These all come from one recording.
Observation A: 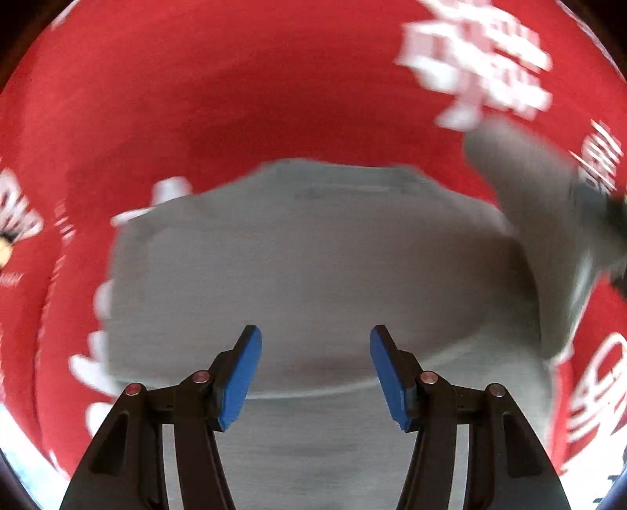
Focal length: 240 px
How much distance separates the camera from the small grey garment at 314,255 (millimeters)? Estimated at 195 millimetres.
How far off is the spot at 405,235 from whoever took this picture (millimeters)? About 203 millimetres from the camera.
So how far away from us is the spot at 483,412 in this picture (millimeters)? 55 millimetres, roughly.
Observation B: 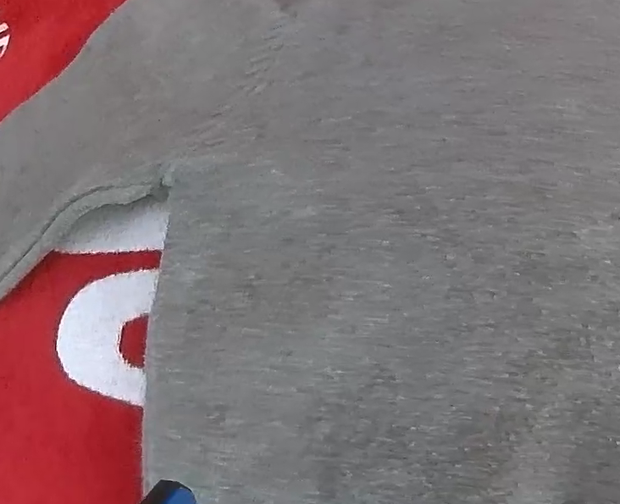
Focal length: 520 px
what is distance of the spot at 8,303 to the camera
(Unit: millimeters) About 227 millimetres.
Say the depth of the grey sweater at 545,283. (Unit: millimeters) 162 millimetres from the camera.
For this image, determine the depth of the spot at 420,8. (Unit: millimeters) 220 millimetres.
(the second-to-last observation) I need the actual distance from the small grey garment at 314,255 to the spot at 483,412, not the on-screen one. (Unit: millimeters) Somewhere around 162 millimetres.
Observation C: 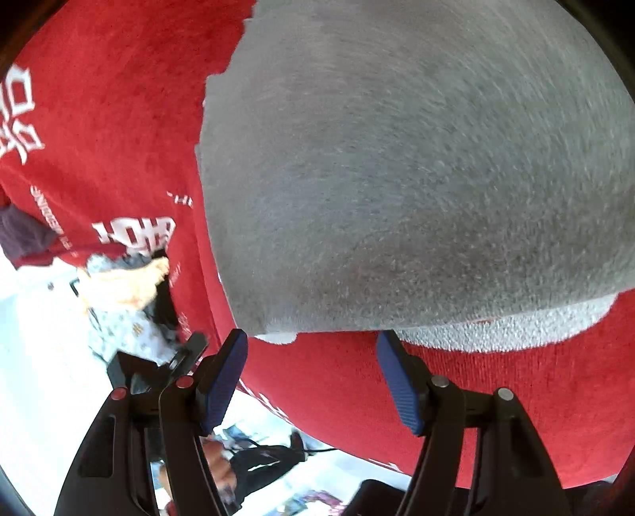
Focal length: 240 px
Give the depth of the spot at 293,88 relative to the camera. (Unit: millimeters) I'd say 119 millimetres.
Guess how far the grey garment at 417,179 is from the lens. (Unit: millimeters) 84 millimetres.
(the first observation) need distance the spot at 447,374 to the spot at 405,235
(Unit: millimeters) Around 124 millimetres, point to point.
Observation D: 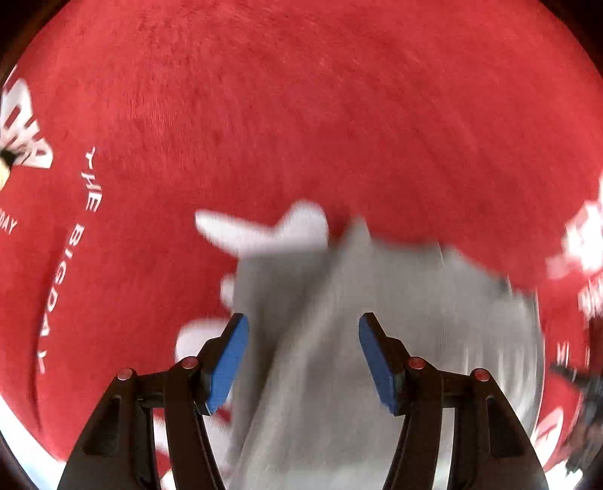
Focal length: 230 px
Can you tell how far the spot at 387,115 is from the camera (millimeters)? Estimated at 176 millimetres.
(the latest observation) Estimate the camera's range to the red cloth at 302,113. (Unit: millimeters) 178 millimetres from the camera.
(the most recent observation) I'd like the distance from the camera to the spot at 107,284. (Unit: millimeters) 156 millimetres.
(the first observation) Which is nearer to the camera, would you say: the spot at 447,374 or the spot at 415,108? The spot at 447,374 is the nearer one.
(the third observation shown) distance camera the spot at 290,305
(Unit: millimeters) The spot at 290,305 sits about 159 millimetres away.
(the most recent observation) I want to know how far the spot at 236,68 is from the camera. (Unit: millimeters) Around 159 millimetres.
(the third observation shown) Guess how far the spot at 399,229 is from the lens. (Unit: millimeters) I'd estimate 95 millimetres.
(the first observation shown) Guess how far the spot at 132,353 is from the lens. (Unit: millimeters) That's 151 millimetres.
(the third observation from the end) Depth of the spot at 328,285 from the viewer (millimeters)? About 179 millimetres.
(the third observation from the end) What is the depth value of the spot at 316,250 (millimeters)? Looks like 185 millimetres.
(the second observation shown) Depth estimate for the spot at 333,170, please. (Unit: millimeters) Somewhere near 195 millimetres.
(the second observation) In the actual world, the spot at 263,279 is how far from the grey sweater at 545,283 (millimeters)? Roughly 98 millimetres.
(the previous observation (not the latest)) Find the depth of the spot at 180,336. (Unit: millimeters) Around 861 millimetres.
